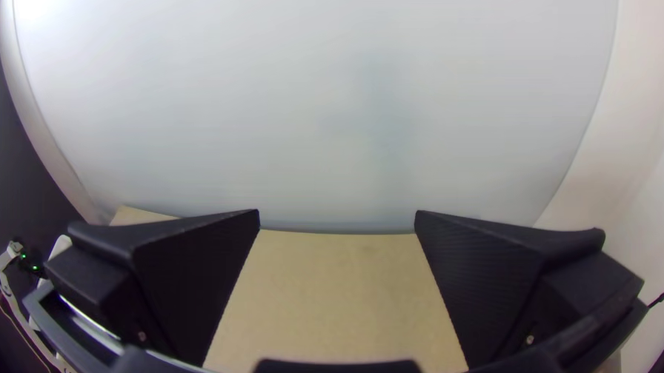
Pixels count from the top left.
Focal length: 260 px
Okay, how far behind the spot at pixel column 234, row 49 does the spot at pixel column 239, row 119 sit?
A: 4.0 in
B: 7.2 in
=> A
Q: distance between the spot at pixel column 308, row 92 and the spot at pixel column 513, row 63?
A: 14.5 in
B: 78.9 in
C: 25.6 in
D: 44.9 in
=> A
Nearer to camera: the spot at pixel column 535, row 98, or the spot at pixel column 498, row 19?
A: the spot at pixel column 498, row 19
B: the spot at pixel column 535, row 98
=> A
How far is the spot at pixel column 513, row 63 from me, looking through this camera?
A: 26.9 in
B: 12.5 in
=> B
the depth at the spot at pixel column 308, row 92?
A: 60.7 in
B: 31.1 in
C: 15.9 in
D: 8.1 in
=> C
